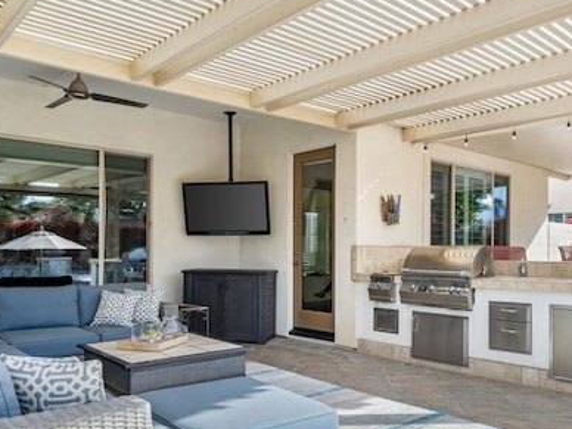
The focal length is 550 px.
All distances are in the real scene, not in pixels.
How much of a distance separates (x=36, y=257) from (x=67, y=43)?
9.29 feet

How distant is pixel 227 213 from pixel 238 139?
57.0 inches

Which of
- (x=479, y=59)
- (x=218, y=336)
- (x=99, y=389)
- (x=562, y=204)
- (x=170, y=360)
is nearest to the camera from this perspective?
(x=99, y=389)

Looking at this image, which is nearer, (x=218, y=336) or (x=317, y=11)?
(x=317, y=11)

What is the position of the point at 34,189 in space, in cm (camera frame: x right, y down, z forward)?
(-285, -27, 652)

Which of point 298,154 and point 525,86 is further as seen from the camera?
point 298,154

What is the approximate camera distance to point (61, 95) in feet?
21.4

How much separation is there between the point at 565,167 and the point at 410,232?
4803 mm

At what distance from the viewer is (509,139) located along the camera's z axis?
7628 millimetres

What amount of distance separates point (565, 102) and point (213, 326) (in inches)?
191

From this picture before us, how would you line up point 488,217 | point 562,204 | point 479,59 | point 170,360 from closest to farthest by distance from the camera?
point 170,360 < point 479,59 < point 488,217 < point 562,204

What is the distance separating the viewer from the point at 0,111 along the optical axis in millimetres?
6226

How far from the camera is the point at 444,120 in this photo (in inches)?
264

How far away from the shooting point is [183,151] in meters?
7.69

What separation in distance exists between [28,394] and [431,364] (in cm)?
432

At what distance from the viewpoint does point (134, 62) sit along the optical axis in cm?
508

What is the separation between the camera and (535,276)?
5.47m

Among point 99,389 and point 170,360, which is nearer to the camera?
point 99,389

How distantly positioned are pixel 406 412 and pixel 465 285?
5.75 ft

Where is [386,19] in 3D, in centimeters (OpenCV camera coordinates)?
(73, -138, 399)

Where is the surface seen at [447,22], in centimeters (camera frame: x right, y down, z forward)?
(114, -134, 391)

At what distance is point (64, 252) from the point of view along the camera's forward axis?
6.65 metres

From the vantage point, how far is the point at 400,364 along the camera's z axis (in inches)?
225
